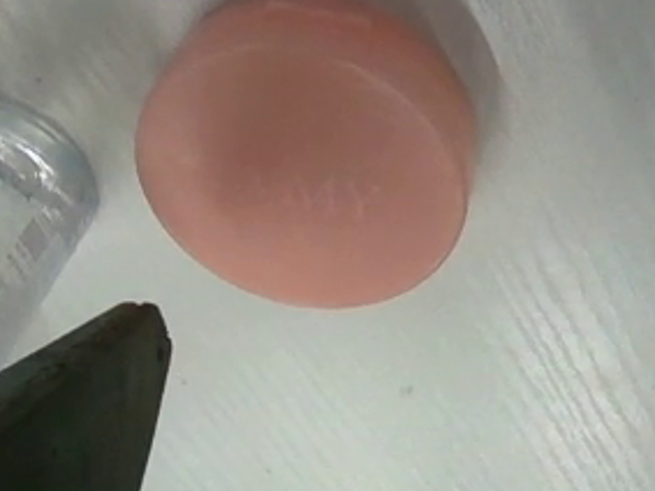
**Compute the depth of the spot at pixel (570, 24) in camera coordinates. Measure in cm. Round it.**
15

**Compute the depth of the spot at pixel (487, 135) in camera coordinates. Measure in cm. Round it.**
17

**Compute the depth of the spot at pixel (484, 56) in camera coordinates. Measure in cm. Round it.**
16

